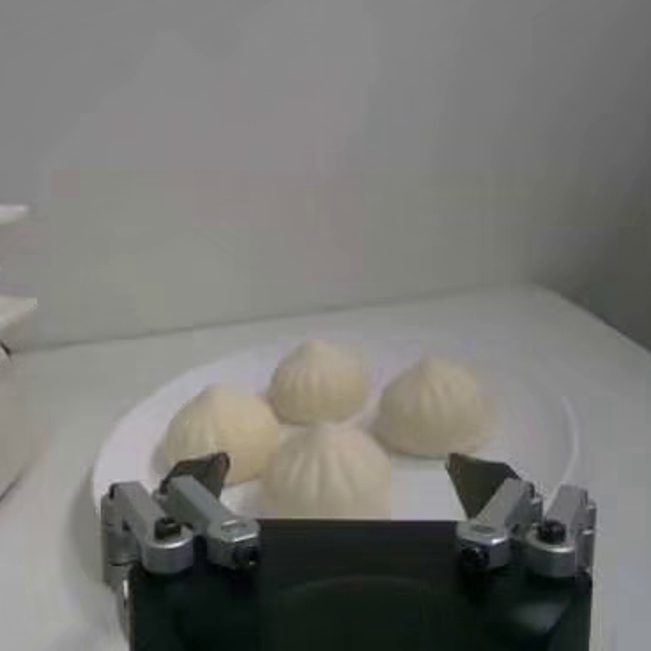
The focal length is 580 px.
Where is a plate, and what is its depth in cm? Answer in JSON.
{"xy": [536, 432], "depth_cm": 39.6}
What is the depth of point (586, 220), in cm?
66.2
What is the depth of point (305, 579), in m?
0.137
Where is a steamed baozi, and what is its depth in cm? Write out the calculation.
Location: (319, 382)
Endpoints: (271, 382), (368, 382)
Size in the image = 368 - 271 = 97 px
Physical size ≈ 7.5 cm
Depth = focal length * physical size / size in the image = 580 * 7.5 / 97 = 44.8 cm
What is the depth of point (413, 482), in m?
0.374
